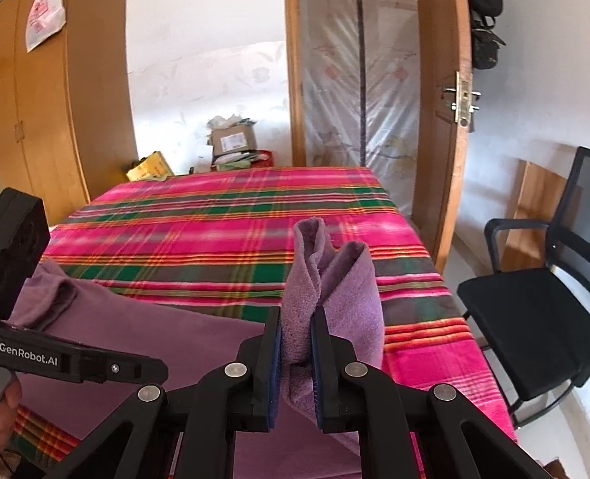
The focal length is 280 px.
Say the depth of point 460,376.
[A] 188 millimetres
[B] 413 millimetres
A
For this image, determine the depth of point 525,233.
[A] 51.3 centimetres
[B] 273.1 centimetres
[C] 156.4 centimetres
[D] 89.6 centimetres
D
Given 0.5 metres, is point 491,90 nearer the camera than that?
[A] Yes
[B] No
B
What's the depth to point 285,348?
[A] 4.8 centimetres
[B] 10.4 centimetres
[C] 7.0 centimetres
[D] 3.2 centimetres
B
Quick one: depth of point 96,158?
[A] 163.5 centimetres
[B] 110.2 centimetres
B
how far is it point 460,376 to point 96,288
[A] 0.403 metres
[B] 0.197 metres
A
